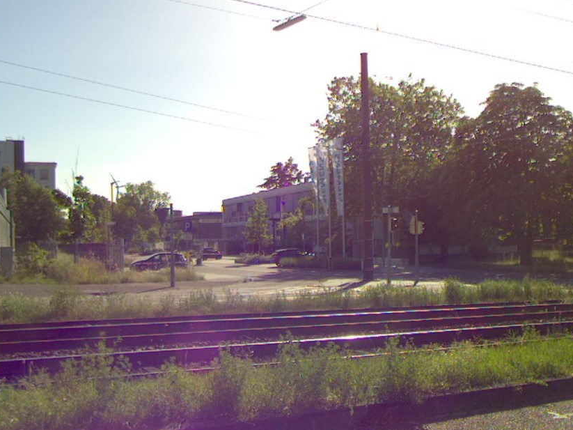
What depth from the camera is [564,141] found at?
51222 millimetres

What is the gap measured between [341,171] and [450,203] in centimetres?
1541

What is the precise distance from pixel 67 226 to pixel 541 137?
31.9 meters

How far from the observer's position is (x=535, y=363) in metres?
7.21

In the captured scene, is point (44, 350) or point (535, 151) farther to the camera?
point (535, 151)

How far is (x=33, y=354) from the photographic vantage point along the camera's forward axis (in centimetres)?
798

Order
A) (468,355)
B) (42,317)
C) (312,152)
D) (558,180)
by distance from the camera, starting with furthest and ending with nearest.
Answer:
(312,152) > (558,180) > (42,317) > (468,355)

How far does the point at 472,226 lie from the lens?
48752 millimetres

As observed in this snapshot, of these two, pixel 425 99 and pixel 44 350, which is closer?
pixel 44 350

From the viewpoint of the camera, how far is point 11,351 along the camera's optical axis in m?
8.48

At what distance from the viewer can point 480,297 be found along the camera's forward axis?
17.6 m

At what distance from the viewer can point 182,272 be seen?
109 feet

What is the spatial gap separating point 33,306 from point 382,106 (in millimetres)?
52212

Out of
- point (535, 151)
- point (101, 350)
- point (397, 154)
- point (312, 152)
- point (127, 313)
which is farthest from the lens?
point (397, 154)

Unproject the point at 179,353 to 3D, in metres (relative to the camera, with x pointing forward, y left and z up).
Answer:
(8.91, 1.42, -1.75)

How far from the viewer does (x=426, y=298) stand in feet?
54.7

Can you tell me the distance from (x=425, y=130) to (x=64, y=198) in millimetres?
37654

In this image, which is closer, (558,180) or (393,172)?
(558,180)

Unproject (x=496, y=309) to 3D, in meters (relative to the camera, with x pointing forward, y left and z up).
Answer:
(14.56, -4.40, -1.93)

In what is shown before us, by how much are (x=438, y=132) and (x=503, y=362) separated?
54.4 metres

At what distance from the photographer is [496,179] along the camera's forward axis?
4565cm

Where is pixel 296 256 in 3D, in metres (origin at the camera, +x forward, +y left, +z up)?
(56.06, -0.81, -3.28)

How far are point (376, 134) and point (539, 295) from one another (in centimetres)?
4257
